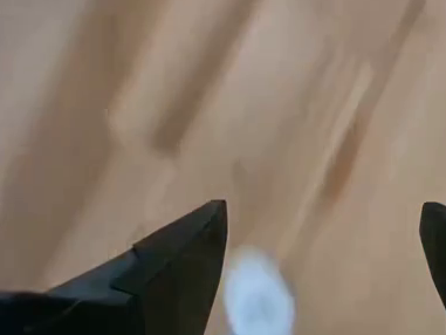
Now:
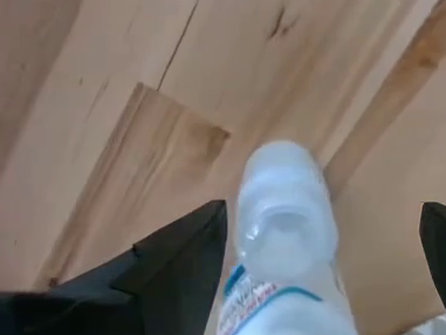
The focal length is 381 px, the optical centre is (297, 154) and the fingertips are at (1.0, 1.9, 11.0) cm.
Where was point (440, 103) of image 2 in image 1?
[351, 213]
